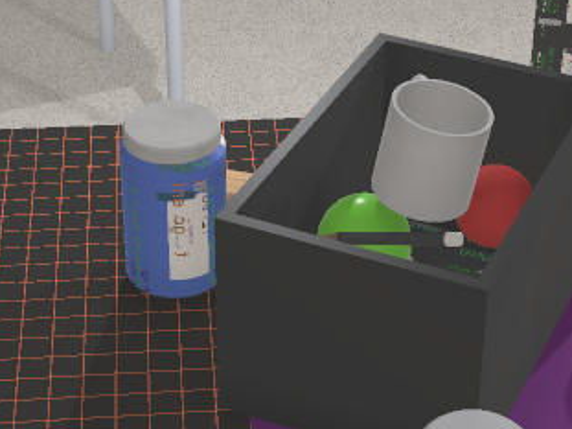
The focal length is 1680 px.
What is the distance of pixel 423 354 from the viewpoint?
1.15m

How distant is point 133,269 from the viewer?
1.37 meters

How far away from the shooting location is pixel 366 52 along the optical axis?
1362mm

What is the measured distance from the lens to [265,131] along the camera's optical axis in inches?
62.45

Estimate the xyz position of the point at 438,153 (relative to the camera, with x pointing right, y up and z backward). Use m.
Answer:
(0.110, 0.044, -1.207)

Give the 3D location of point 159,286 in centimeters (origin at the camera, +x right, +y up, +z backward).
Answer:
(-10.2, -5.7, -135.8)

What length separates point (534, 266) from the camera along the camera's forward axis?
121.0 centimetres

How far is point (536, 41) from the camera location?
148.9 centimetres

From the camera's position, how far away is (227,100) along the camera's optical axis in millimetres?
2971

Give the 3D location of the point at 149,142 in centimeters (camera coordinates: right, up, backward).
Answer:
(-10.4, 5.5, -129.6)

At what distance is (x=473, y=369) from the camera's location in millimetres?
1135

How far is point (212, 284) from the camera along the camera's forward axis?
1.37 metres
